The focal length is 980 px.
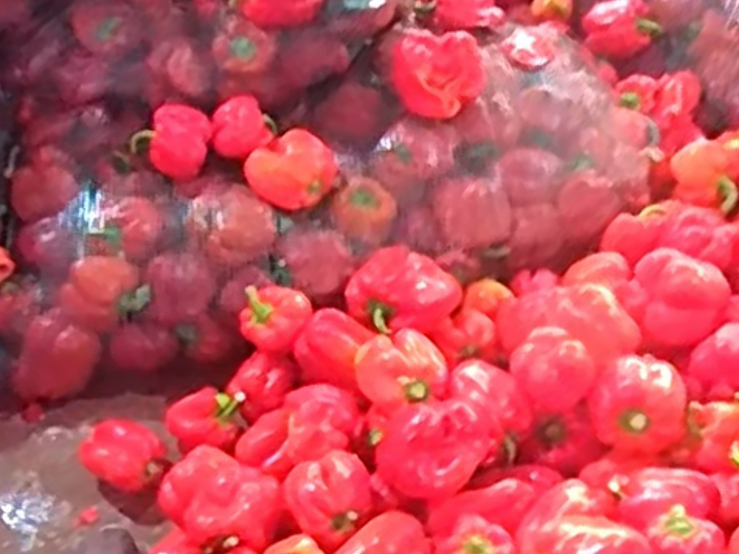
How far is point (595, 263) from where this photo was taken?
3.727 ft

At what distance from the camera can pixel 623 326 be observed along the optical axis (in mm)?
1011

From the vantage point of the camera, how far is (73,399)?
111.6cm

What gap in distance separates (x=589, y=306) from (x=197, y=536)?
1.464 ft

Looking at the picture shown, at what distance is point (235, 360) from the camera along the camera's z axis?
113.1cm

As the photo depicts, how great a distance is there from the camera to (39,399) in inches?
42.52

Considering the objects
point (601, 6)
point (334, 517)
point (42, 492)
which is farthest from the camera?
point (601, 6)

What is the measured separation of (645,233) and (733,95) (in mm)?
311

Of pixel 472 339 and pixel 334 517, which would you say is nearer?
pixel 334 517

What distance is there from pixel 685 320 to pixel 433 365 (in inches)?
11.22

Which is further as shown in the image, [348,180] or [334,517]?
[348,180]

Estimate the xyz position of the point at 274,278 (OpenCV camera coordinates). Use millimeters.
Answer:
(-106, 2, 1083)

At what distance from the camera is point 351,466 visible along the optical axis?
89.2 centimetres

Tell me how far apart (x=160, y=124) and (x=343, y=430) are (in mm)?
414

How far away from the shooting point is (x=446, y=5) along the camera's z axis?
1260 mm

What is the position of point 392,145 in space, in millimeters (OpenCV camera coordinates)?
(26, -154, 1158)

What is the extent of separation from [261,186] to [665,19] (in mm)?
694

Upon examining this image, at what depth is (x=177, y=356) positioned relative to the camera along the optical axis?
111.3cm

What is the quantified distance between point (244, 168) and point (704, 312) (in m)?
0.52

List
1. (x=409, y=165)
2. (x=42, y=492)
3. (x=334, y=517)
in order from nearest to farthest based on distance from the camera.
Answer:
1. (x=334, y=517)
2. (x=42, y=492)
3. (x=409, y=165)

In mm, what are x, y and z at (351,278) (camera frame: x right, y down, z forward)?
(-20, 2, 1076)

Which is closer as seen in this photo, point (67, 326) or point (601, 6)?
point (67, 326)

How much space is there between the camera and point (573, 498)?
0.82 m
